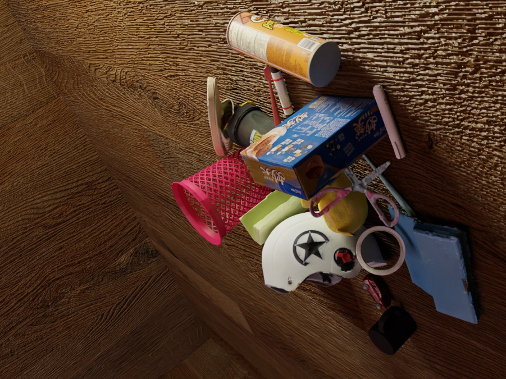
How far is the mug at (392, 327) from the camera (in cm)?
122.0
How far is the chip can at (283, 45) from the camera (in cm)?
89.8
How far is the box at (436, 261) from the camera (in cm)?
97.7
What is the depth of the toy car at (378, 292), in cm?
121.7
